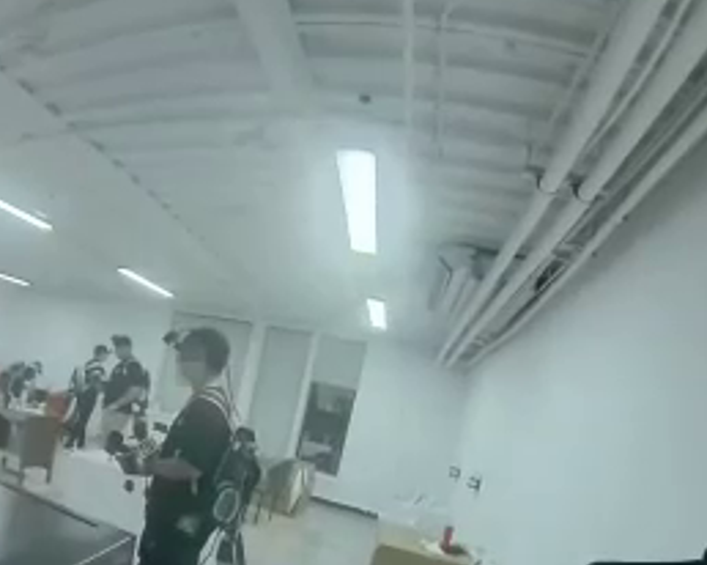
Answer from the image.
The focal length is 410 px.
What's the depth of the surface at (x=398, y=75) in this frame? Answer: Its depth is about 198.1 centimetres.
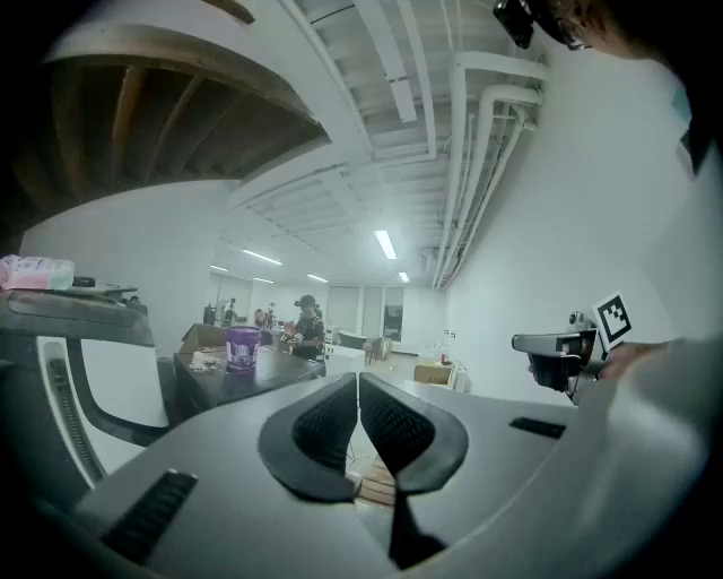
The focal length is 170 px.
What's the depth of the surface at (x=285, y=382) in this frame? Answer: Its depth is about 59.0 centimetres.
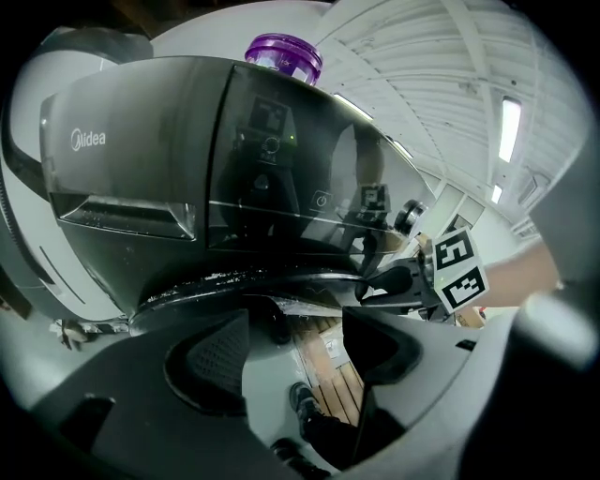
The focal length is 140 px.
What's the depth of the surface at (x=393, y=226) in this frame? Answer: Its depth is about 19.2 centimetres.
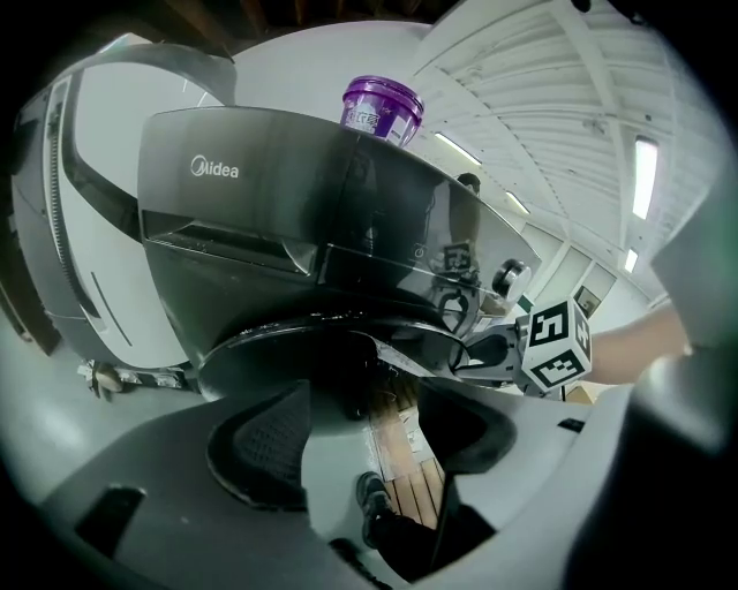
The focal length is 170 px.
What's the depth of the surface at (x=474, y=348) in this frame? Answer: Its depth is about 26.1 centimetres.
